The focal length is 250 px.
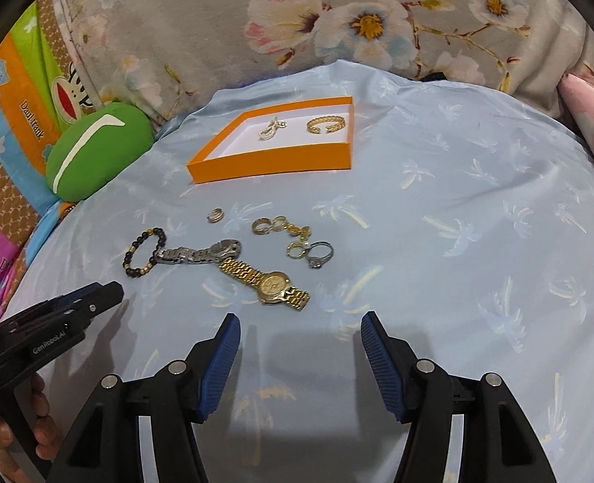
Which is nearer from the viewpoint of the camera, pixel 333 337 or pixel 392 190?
pixel 333 337

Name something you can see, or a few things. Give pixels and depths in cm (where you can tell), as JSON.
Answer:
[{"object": "small hoop", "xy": [215, 215]}, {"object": "silver watch", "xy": [201, 253], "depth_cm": 20.0}, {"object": "gold cuff", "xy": [326, 124], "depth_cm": 36.0}, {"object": "black bead bracelet", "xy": [144, 247]}, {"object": "gold watch", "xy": [265, 282], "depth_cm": 16.2}, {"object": "orange tray", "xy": [271, 162], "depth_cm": 26.8}]

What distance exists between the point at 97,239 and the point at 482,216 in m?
0.478

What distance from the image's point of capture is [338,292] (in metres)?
0.152

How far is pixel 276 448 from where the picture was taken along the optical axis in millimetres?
90

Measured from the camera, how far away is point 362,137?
0.989ft

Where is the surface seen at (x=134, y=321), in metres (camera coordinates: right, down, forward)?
(-0.136, 0.064, 0.165)

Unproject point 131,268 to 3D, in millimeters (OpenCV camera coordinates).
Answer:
(-168, 24, 209)

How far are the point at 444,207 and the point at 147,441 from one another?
283 mm

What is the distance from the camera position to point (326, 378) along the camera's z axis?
114 millimetres

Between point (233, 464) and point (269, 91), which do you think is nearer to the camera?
point (233, 464)

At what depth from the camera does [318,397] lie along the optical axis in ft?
0.353

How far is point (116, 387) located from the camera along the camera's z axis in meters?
0.055

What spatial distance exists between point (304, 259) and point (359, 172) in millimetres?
125

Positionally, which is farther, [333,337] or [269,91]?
[269,91]

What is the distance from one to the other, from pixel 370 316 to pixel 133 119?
2.479 feet

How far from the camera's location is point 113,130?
0.485 meters

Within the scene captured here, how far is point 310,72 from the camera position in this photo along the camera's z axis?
1.449 feet
